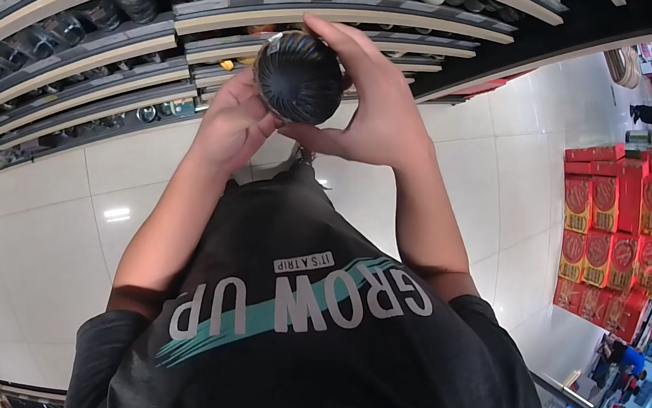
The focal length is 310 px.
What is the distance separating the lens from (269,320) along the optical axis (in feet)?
0.698

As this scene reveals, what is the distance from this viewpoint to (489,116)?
5.764 ft

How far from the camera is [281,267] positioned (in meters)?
0.271

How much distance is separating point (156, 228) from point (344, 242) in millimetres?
214

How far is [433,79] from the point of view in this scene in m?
1.122

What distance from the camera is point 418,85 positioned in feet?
3.950

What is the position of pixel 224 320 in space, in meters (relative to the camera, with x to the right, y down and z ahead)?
(-0.072, 0.086, 0.203)

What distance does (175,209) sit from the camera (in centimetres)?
31.2

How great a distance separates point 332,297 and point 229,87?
0.228 metres

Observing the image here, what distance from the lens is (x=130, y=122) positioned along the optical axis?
103.3cm

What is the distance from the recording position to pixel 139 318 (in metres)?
0.248

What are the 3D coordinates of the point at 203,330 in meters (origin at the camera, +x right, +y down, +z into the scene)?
(-0.084, 0.092, 0.192)

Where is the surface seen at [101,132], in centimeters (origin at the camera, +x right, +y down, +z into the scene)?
(-91.8, -30.4, 99.2)

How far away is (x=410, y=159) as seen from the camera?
27.3 cm
